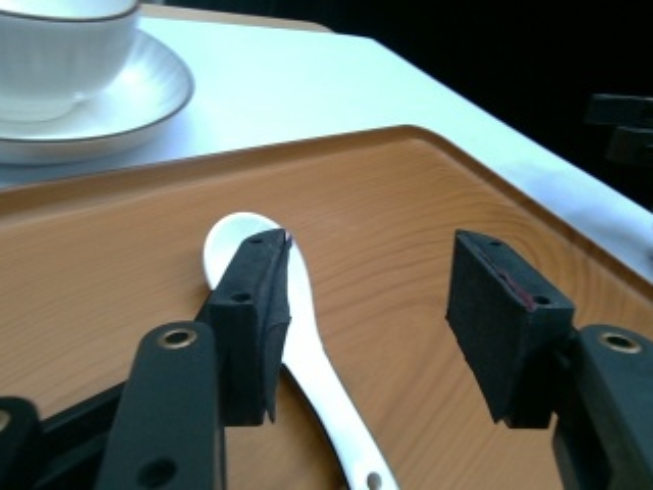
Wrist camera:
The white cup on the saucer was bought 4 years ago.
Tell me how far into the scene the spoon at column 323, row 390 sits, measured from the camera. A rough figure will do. 0.19 meters.
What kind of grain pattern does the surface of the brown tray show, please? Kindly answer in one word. Wood
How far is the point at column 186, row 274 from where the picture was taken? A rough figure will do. 0.24 meters.
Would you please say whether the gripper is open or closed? The gripper is open.
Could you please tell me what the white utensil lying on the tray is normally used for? It is normally used for scooping, stirring or eating food.
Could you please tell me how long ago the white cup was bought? 4 years ago
